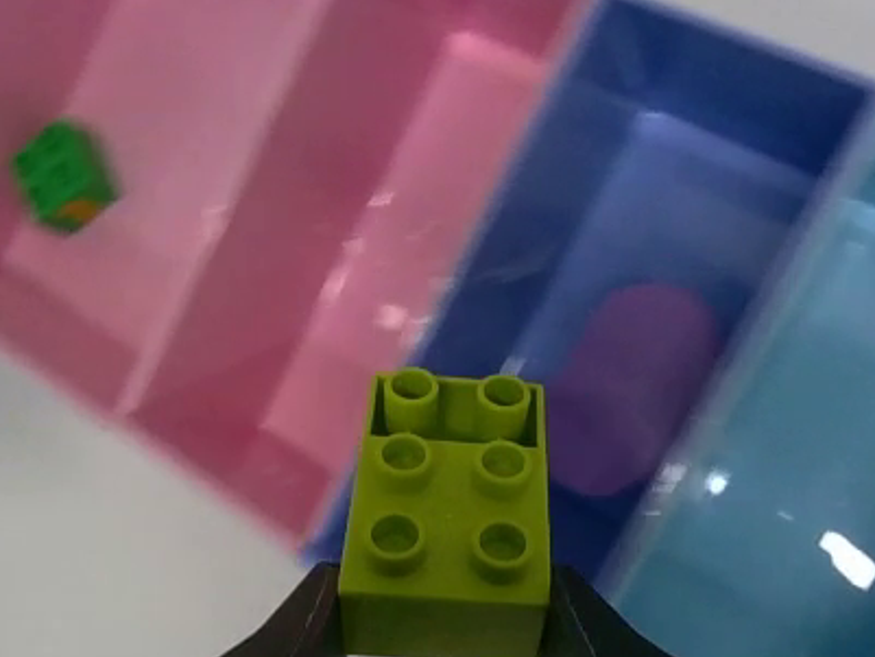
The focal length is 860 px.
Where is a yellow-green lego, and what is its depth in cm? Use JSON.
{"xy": [457, 511], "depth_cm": 13.3}
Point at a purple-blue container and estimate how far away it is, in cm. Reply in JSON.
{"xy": [708, 162], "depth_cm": 26.4}
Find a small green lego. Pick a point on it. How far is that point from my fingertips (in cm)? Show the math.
Where the fingertips would meet: at (445, 581), depth ≈ 14.9 cm
Small green lego: at (64, 173), depth ≈ 33.2 cm
Forward = object depth - fingertip depth = 33.2 - 14.9 = 18.3 cm
Right of the fingertips ≈ -15.2 cm
Down from the fingertips ≈ -13.2 cm
Distance = √(forward² + right² + down²) = √(18.3² + (-15.2)² + (-13.2)²) = 27.2 cm
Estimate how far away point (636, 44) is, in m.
0.226
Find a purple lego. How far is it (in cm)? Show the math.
Position in the image: (631, 391)
Edges: (565, 485), (684, 289)
Span in pixels = √((684 - 565)² + (485 - 289)²) = 229 px
Physical span ≈ 6.3 cm
Depth = focal length × physical span / span in pixels = 860 × 6.3 / 229 = 23.7 cm
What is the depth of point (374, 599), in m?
0.126
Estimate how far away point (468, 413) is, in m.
0.151
